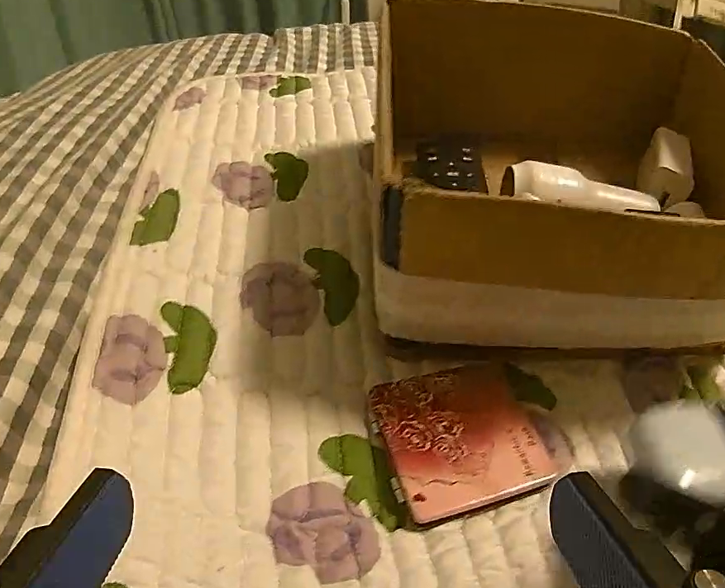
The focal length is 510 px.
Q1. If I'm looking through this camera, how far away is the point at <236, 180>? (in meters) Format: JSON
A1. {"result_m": 0.315}

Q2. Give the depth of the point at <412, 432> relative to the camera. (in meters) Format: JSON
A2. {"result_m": 0.211}

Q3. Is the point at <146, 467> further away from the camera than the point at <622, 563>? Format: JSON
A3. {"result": true}

